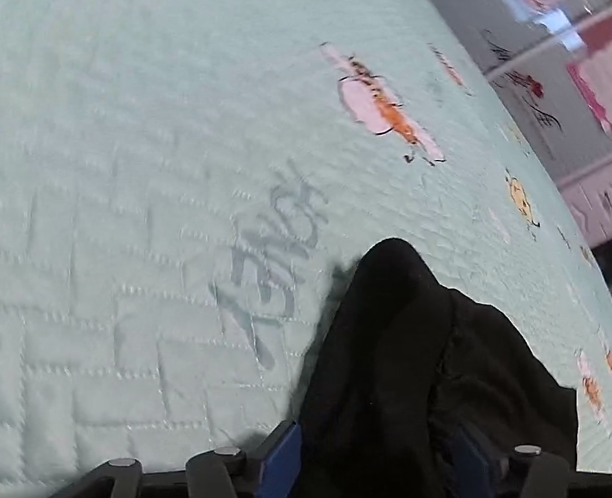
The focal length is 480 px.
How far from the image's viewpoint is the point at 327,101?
35.5 cm

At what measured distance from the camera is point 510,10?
6.795 ft

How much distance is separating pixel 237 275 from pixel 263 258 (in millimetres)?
20

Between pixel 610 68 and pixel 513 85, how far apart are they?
20.59 inches

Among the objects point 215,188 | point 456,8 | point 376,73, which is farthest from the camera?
point 456,8

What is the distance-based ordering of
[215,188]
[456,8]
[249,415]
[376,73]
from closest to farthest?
1. [249,415]
2. [215,188]
3. [376,73]
4. [456,8]

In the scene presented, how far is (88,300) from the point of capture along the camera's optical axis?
14.0cm

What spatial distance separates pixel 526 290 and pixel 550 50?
2066 millimetres

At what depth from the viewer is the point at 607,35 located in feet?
6.238

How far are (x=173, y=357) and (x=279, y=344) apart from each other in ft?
0.169

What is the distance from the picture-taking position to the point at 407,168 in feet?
1.372

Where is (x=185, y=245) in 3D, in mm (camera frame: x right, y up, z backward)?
(-46, 2, -184)

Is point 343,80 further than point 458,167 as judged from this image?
No

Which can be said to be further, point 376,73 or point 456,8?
point 456,8

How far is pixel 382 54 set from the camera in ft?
1.827

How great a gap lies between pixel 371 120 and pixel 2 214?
0.334 metres

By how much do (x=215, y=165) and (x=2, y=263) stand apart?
0.117 m

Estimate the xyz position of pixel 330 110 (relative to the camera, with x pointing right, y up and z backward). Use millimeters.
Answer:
(16, 104, -352)

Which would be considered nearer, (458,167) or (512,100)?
(458,167)

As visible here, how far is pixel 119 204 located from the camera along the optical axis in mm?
168

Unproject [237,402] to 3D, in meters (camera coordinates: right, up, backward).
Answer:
(-0.025, -0.052, -0.161)

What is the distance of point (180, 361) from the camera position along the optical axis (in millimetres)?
154

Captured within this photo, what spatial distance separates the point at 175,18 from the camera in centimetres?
25.5
